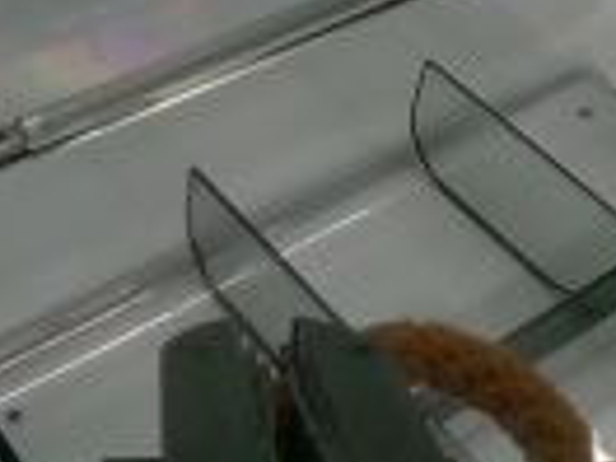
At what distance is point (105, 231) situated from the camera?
0.178 metres

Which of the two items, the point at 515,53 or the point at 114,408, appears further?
the point at 515,53

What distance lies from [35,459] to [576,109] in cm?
15.3

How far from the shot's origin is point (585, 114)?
250 mm

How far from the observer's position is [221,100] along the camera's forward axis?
0.588ft

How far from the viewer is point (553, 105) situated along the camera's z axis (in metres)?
0.251

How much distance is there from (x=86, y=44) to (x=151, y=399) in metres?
0.081

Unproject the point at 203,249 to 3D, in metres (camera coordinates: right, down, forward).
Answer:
(-0.020, 0.004, 0.191)

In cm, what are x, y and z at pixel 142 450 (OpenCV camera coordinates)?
(-2.9, 3.8, 17.0)

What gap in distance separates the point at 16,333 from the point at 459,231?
0.093 metres

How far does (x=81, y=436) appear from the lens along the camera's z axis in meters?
0.170

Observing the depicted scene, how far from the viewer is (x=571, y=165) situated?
23.9cm

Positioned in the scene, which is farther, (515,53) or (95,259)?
(515,53)

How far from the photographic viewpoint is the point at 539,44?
239 millimetres

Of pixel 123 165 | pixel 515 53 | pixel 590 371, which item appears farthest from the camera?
pixel 515 53

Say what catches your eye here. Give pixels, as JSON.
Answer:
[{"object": "brown ring-shaped band", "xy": [515, 403]}]

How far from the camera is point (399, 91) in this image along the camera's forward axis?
214 millimetres

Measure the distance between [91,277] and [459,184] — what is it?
81 mm
